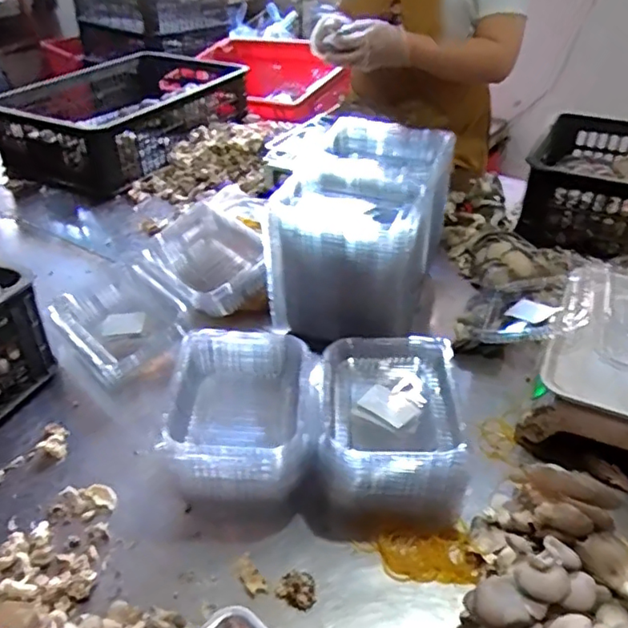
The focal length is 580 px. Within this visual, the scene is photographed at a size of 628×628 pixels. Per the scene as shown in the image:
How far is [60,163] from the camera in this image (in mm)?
1314

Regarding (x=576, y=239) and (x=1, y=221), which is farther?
(x=1, y=221)

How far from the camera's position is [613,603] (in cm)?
53.8

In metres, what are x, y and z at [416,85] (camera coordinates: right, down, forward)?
(0.236, -0.525, 1.322)

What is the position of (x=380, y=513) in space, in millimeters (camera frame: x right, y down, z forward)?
(69, 209, 604)

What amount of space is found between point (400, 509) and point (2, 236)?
1.031 metres

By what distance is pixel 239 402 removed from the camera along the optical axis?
0.723 metres

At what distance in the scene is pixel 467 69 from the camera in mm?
1224

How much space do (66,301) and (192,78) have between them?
0.910 m

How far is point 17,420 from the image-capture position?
2.521 feet

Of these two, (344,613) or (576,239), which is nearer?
(344,613)

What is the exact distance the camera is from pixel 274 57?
1.996m

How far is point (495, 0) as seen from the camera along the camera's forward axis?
119.3 cm

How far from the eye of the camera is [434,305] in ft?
3.368

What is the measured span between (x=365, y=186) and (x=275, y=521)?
17.90 inches

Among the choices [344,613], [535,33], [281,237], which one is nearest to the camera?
[344,613]

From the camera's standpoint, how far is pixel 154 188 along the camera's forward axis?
4.316ft

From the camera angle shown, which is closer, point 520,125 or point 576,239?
point 576,239

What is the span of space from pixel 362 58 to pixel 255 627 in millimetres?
1065

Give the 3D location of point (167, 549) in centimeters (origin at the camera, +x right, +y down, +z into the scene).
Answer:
(-15.6, 24.9, 61.0)

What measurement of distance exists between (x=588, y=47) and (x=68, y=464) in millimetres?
1943

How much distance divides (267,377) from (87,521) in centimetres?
26.0

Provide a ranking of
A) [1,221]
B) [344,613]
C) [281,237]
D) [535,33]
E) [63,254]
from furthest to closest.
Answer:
[535,33]
[1,221]
[63,254]
[281,237]
[344,613]
